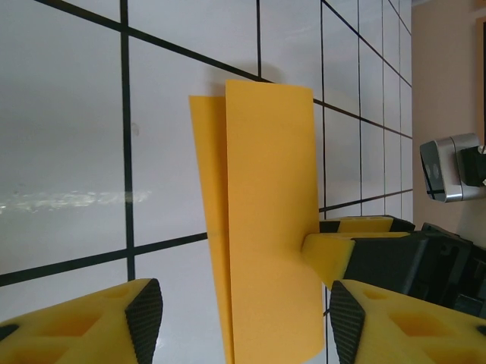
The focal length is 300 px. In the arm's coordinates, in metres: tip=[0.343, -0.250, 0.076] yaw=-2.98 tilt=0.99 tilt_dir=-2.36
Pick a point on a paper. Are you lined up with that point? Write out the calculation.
Paper: at (270, 138)
Where the gripper would land, going straight down: (131, 263)
Offset right in the image ~ 0.085 m
Offset up in the image ~ 0.067 m
Image right, in the arm's axes = (cos(yaw), sin(yaw)) = (cos(-2.98), sin(-2.98)) = (-0.987, -0.161)
Image up, in the arm's axes = (-sin(yaw), cos(yaw)) = (0.161, -0.987)
Move = offset right * image right + offset up * image up = 0.085 * (-0.987, -0.161) + 0.067 * (0.161, -0.987) = (-0.073, -0.080) m
Target = tip + move = (0.343, -0.250) + (-0.073, -0.080) = (0.270, -0.330) m
Distance to move = sqrt((-0.073)**2 + (-0.080)**2) = 0.108 m
Lined up (within 0.02 m)? 0.108 >= 0.02, so no
